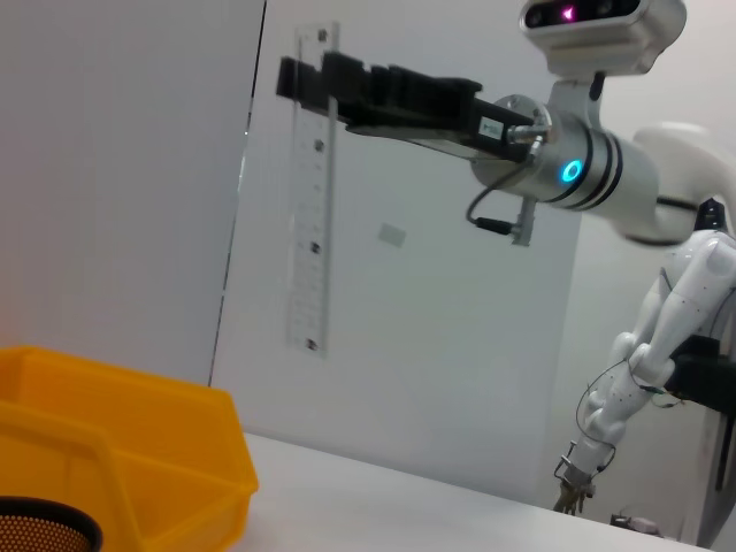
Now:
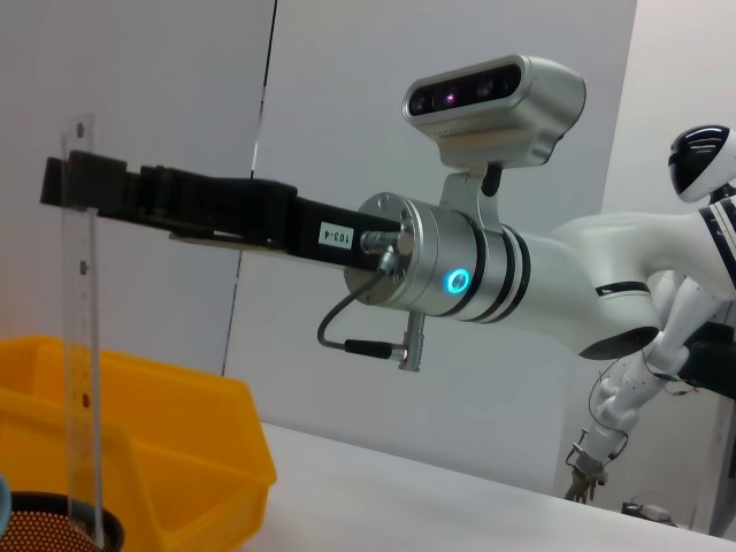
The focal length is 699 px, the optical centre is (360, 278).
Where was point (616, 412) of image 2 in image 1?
[604, 424]
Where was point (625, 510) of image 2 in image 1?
[613, 522]
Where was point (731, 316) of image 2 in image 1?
[717, 329]
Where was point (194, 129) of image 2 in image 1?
[183, 143]
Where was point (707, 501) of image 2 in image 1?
[695, 514]
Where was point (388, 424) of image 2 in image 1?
[372, 435]
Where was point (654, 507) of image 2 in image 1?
[643, 520]
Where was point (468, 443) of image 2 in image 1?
[451, 453]
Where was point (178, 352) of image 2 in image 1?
[165, 363]
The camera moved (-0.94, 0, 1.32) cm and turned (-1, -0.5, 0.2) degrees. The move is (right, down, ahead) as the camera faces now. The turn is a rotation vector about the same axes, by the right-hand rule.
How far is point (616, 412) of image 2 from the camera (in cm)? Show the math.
Same point in image 1: (604, 424)
Lens distortion: small
Without the rotation = (604, 424) rotated by (1, 0.5, -0.2) degrees = (610, 411)
Disparity in x = 610 - 616 = -6 px, too small to triangulate
Depth by eye ≈ 180.9 cm
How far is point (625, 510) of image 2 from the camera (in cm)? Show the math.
Same point in image 1: (613, 522)
Lens distortion: small
Without the rotation = (613, 522) rotated by (1, 0.5, -0.2) degrees = (619, 508)
Disparity in x = 619 - 625 = -6 px, too small to triangulate
Depth by eye ≈ 217.4 cm
